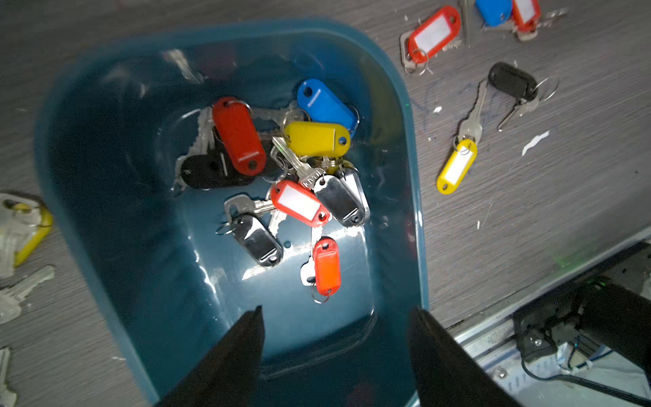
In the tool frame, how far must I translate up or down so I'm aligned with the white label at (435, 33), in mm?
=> Go 114 mm up.
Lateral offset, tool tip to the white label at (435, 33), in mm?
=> About 80 mm to the right.
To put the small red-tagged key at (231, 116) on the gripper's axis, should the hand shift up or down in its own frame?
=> Go up.
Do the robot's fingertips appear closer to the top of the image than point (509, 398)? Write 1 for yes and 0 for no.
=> 1.
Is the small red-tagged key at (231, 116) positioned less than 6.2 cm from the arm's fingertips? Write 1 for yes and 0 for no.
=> 0
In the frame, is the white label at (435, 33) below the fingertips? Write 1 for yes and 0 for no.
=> 0.
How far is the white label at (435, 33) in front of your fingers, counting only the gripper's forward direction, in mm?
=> About 146 mm.
